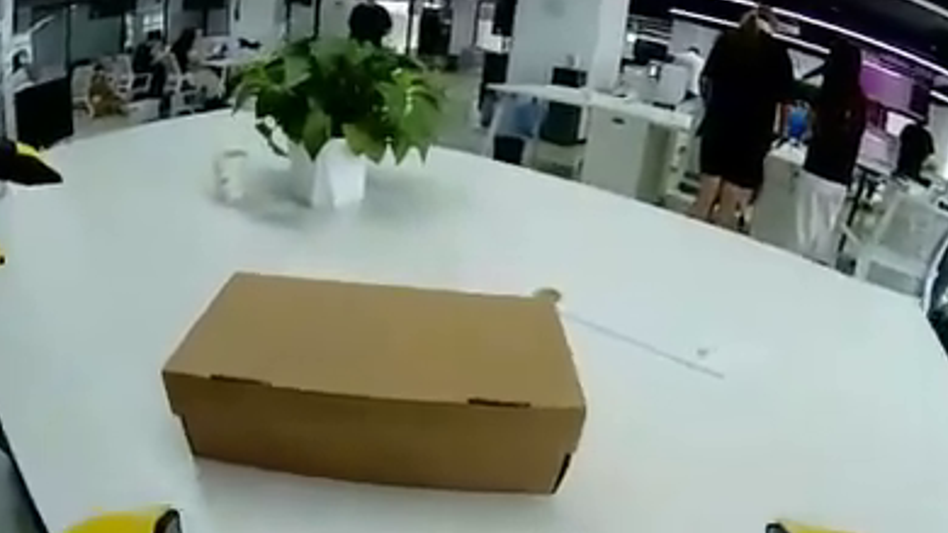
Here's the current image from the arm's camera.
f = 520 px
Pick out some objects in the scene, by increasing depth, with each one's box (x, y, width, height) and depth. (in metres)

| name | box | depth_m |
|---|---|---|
| brown cardboard box | [163, 273, 423, 221] | 0.330 |
| green potted plant | [233, 41, 209, 166] | 0.771 |
| white cup | [214, 148, 34, 56] | 0.859 |
| white flower pot | [289, 139, 78, 70] | 0.870 |
| white desk | [491, 85, 202, 119] | 3.169 |

